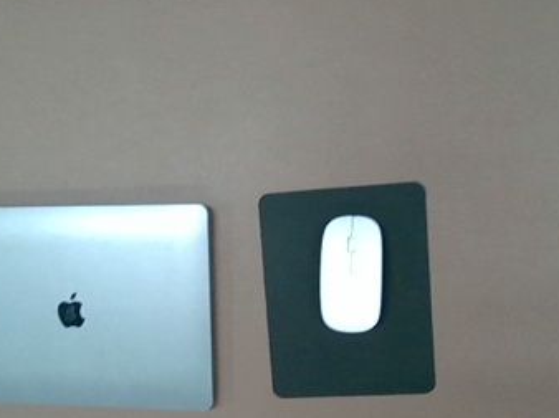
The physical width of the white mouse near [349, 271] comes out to 59 mm.
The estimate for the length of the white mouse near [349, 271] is 114 mm.
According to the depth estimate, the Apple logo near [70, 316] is 669 mm from the camera.
